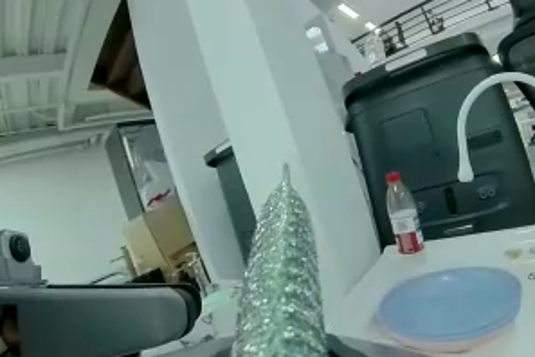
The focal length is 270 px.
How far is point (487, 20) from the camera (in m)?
3.64
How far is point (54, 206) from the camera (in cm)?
280.6
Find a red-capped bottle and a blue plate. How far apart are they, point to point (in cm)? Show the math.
Red-capped bottle: pixel (398, 211), depth ~ 59.7 cm
Blue plate: pixel (451, 303), depth ~ 44.8 cm
Gap in the image plane ~ 17.6 cm
Depth gap = 59.7 - 44.8 = 14.9 cm
Total distance = sqrt(gap in the image plane**2 + depth gap**2) = sqrt(17.6**2 + 14.9**2) = 23.1 cm
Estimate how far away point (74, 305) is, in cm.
8.8
